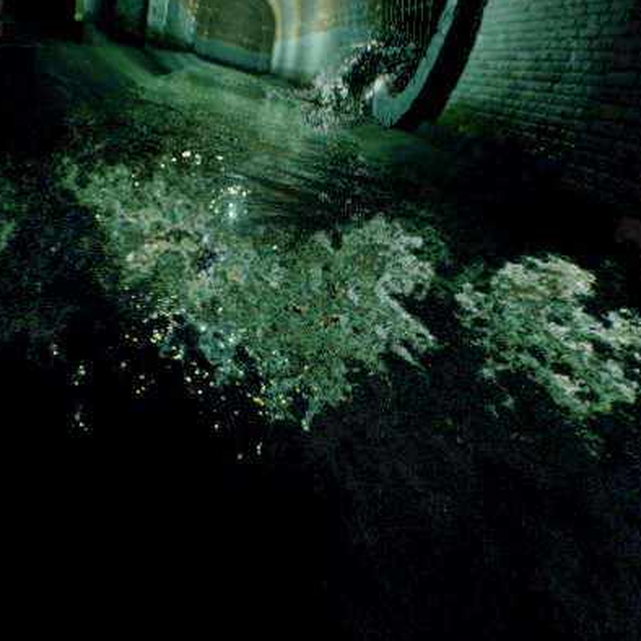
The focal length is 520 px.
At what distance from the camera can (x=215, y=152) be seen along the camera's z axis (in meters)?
4.69

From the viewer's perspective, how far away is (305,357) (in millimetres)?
1672

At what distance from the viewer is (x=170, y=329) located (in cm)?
161

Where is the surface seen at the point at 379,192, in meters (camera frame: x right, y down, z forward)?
(0.51, -1.10, 4.40)

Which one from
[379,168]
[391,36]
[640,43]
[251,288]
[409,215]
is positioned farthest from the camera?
[391,36]

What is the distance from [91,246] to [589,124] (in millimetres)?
2947

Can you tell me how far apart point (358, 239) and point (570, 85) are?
9.17ft

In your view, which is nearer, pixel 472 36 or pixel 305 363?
pixel 305 363

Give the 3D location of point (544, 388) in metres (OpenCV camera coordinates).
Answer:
(0.83, 0.25, 1.90)

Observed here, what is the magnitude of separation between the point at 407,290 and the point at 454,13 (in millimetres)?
5361

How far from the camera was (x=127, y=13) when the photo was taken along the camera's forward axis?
410 inches

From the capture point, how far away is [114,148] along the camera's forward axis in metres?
3.06

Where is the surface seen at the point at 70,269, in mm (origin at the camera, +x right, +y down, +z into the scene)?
(-702, -149, 1516)

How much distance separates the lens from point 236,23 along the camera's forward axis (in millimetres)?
32406

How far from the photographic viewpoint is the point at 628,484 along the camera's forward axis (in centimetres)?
162

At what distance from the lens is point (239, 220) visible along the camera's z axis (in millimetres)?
2881

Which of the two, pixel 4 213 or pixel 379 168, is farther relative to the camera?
pixel 379 168

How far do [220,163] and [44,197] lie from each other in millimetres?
2435

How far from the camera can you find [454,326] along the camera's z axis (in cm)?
222

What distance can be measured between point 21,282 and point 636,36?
3.32 meters

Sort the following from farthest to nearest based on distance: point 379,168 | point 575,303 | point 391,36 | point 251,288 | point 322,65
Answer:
1. point 322,65
2. point 391,36
3. point 379,168
4. point 575,303
5. point 251,288

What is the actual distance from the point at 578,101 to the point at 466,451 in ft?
12.9

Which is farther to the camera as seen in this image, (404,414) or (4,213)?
(4,213)
